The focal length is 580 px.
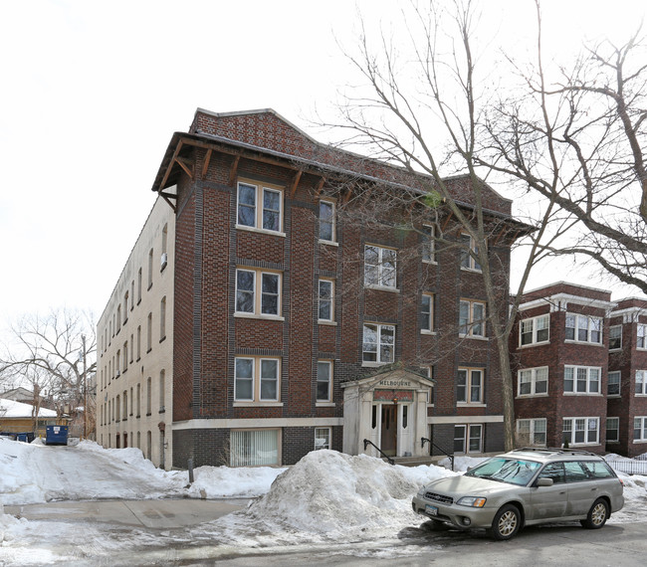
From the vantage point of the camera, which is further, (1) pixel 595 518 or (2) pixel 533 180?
(2) pixel 533 180

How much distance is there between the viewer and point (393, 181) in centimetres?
2400

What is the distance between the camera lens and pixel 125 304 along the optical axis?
119ft

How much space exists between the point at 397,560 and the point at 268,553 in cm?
202

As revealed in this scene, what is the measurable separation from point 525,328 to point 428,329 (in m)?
12.7

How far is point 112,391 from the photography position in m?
39.6

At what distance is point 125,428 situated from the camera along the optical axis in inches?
1267

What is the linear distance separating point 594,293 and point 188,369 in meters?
25.6

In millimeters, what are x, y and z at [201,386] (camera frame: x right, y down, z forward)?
(-4038, 3412, 19203)

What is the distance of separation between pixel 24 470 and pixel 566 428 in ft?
90.8

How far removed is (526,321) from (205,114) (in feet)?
79.2

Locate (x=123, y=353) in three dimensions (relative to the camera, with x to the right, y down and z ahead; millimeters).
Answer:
(-12142, 4269, 35281)

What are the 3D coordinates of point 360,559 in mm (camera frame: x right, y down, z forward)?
(559, 4134, 8680)

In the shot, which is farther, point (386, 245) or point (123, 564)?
point (386, 245)

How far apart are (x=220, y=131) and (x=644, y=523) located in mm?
16612

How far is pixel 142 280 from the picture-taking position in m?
29.1

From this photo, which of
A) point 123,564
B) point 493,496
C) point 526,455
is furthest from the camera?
point 526,455

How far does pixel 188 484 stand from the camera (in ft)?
54.5

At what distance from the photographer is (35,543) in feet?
29.5

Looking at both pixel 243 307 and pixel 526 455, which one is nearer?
pixel 526 455

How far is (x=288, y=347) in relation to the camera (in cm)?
2112

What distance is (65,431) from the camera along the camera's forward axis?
41.6 meters

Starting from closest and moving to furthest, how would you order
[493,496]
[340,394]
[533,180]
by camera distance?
[493,496] < [533,180] < [340,394]
